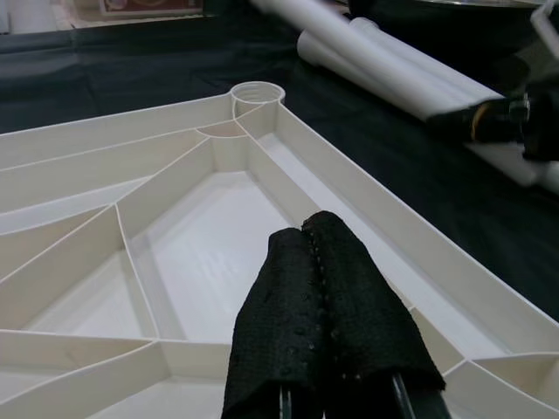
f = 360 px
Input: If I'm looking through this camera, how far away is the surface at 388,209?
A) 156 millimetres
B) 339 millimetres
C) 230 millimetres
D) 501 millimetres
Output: C)
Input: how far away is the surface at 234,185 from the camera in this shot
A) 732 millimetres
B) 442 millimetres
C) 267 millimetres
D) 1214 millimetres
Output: C)
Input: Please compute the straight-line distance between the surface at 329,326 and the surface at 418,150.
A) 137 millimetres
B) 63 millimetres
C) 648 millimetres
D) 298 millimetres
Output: D)
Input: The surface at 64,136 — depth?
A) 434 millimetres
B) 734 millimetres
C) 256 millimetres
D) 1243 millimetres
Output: C)
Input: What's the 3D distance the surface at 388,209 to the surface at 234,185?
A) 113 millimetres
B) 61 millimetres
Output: A)
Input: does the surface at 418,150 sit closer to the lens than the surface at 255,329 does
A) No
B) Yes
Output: A)
